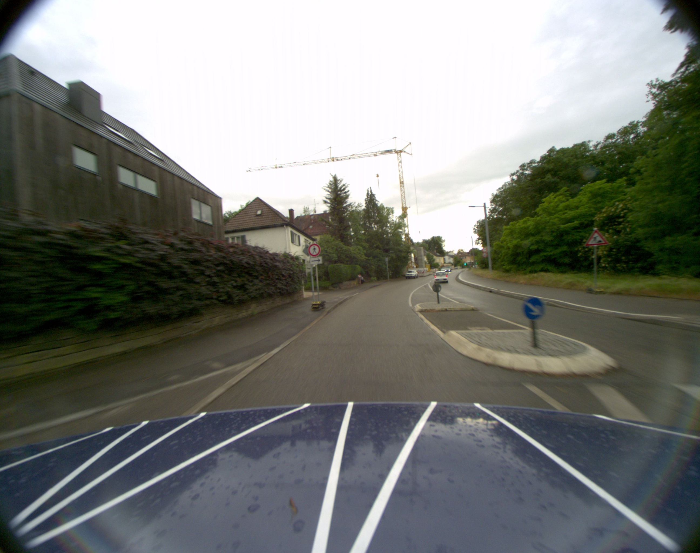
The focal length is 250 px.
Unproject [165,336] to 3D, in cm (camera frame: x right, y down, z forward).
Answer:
(-444, 137, 586)

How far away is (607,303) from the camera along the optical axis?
9865 mm

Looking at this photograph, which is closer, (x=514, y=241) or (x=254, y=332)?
(x=254, y=332)

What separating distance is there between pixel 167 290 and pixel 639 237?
2065 centimetres

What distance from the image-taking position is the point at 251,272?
9401 mm

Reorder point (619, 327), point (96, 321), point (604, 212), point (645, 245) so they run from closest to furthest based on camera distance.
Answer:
1. point (96, 321)
2. point (619, 327)
3. point (645, 245)
4. point (604, 212)

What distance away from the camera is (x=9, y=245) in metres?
3.82

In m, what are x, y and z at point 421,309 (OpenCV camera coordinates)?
(2.97, 1.28, 10.34)

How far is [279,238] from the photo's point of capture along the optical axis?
1008 inches

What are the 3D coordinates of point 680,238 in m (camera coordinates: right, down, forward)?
(15.97, -2.00, 11.91)

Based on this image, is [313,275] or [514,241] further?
[313,275]

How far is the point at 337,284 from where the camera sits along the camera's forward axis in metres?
26.0

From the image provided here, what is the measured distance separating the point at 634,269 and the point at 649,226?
3539 millimetres

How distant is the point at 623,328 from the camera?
22.7ft

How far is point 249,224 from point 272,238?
3.21m

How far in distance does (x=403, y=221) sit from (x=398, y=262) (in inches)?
422

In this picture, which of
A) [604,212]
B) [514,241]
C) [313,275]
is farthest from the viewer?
[313,275]

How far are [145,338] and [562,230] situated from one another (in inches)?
950

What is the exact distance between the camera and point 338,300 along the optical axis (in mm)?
15273

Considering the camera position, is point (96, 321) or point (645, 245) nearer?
point (96, 321)

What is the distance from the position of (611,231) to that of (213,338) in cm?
2354

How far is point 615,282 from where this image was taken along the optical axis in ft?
43.7

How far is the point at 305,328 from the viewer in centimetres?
797
